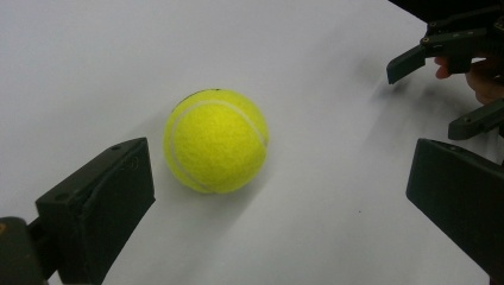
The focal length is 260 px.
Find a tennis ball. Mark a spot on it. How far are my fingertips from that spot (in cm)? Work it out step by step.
Where the fingertips would meet: at (275, 147), depth ≈ 11.2 cm
Tennis ball: at (215, 128), depth ≈ 13.7 cm
Ahead = object depth − fingertip depth = 13.7 − 11.2 = 2.5 cm
Right of the fingertips ≈ -2.9 cm
Down from the fingertips ≈ -0.9 cm
Straight-line distance = √(ahead² + right² + down²) = √(2.5² + (-2.9)² + (-0.9)²) = 3.9 cm
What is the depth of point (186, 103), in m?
0.150
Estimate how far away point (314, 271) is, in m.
0.176
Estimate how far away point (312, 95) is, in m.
0.261
